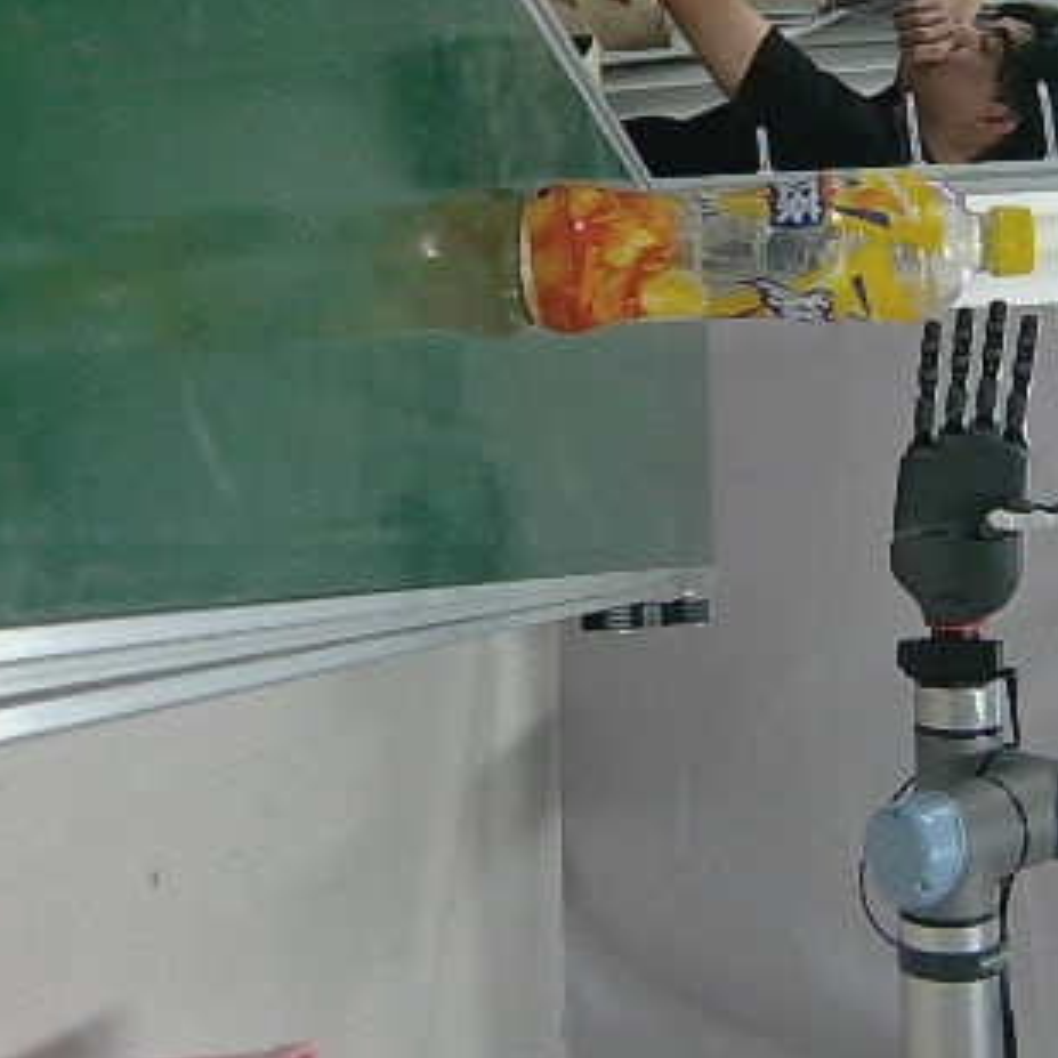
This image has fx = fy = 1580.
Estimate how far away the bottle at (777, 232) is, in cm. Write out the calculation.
Real span ≈ 6.5 cm
Opposite edges: (776, 179), (780, 316)
Span in pixels = √((780 - 776)² + (316 - 179)²) = 137 px
Depth = focal length × real span / span in pixels = 1580 × 6.5 / 137 = 75.0 cm
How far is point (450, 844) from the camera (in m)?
1.237
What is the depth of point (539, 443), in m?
0.704
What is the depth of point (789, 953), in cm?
161.9
